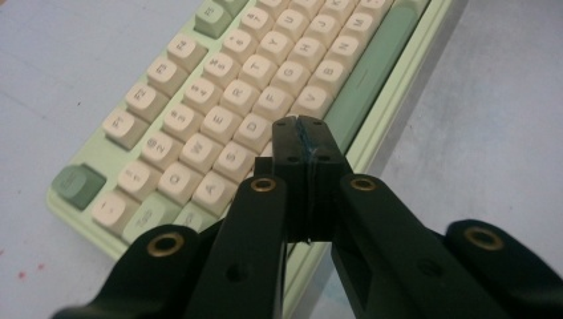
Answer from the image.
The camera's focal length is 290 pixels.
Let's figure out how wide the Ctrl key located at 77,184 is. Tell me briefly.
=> Roughly 0.020m.
